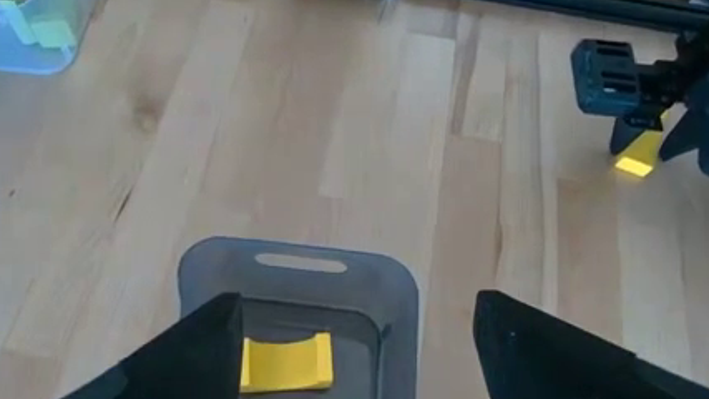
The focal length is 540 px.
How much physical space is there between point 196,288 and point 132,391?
0.300 metres

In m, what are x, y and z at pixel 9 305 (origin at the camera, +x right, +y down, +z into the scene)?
(-0.247, 0.075, 0.361)

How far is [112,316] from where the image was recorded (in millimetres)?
364

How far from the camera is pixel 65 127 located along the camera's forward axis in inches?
17.11

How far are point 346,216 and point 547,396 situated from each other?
337mm

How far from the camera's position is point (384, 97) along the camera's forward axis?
47.7 centimetres

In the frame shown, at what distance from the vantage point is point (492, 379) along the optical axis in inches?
4.09

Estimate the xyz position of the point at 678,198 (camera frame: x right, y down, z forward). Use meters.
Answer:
(0.261, 0.000, 0.451)

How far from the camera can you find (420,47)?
507 millimetres

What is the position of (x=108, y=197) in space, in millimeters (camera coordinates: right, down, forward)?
(-193, -2, 408)

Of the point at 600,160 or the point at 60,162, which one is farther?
the point at 600,160

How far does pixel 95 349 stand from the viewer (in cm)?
35.2

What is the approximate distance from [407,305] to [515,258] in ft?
0.441

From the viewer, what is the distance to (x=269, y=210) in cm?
41.6

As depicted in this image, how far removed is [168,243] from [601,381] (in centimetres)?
36.7

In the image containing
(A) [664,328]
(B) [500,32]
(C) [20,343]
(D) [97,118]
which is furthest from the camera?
(B) [500,32]

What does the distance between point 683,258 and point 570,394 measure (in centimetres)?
41.2

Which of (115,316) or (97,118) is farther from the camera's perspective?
(97,118)

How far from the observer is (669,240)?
0.432 meters

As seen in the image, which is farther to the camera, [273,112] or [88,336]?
[273,112]

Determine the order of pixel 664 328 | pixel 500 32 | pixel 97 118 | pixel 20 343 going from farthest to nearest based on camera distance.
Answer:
pixel 500 32
pixel 97 118
pixel 664 328
pixel 20 343

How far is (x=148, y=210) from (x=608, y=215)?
0.362 metres

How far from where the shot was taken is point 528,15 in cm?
53.6
